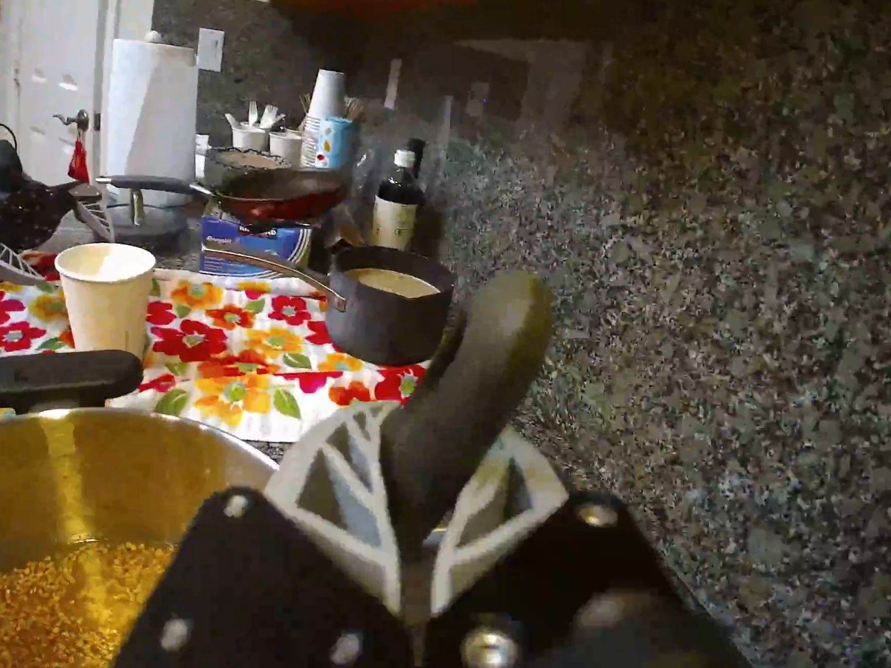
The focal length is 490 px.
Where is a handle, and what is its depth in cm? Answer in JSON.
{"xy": [261, 259], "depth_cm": 55.1}
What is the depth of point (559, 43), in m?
0.56
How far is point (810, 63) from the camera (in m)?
0.28
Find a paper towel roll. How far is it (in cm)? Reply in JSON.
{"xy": [152, 76], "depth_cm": 79.0}
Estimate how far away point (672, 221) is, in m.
0.40
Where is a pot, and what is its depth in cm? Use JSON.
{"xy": [387, 329], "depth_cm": 53.7}
